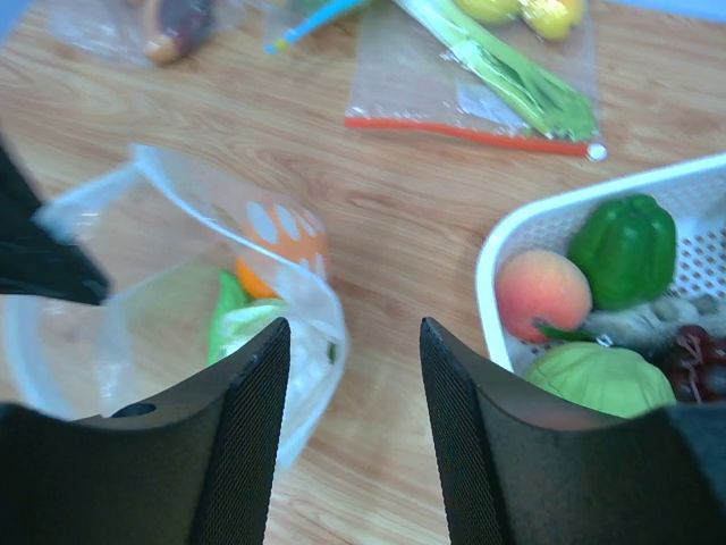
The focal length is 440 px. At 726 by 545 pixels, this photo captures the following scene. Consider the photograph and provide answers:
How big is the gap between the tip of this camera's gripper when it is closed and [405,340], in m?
0.26

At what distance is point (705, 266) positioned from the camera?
1.290ft

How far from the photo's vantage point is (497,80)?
0.47 m

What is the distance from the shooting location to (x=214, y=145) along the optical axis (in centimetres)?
50.1

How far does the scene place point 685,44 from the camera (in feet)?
1.58

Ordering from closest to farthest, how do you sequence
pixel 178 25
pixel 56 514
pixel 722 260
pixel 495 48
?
pixel 56 514 < pixel 722 260 < pixel 495 48 < pixel 178 25

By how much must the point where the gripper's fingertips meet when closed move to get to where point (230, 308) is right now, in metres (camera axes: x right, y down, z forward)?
(-0.107, 0.012, 0.224)

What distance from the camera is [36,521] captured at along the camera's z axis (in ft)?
0.13

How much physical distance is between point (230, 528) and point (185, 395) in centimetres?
2.7

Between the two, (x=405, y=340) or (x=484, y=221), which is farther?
(x=484, y=221)

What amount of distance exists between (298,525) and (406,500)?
9.2 centimetres

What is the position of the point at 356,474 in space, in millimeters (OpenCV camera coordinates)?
(-1, 173, 372)

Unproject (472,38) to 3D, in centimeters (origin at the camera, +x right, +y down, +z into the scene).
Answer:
(12.6, -25.7, 48.1)

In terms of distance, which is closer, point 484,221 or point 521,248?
point 521,248

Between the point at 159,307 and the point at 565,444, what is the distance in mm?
454

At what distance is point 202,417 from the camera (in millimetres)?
72

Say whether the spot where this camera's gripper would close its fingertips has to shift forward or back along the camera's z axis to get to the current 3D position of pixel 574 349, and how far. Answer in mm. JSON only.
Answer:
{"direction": "forward", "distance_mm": 166}

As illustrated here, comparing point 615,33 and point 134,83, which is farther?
point 134,83

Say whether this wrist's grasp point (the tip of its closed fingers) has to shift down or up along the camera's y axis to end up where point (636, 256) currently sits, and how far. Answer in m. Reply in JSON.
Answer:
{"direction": "up", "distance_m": 0.031}

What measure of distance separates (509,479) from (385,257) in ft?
1.23

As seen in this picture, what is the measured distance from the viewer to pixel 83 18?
55.0 centimetres

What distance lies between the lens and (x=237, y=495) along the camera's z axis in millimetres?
86

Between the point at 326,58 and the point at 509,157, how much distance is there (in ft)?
0.82

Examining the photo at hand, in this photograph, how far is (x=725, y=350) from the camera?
298 mm

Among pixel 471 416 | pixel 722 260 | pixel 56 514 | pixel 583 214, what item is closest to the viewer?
pixel 56 514

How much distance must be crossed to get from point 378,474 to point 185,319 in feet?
0.77

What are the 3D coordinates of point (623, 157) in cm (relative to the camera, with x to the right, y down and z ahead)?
(27.1, -11.6, 44.4)
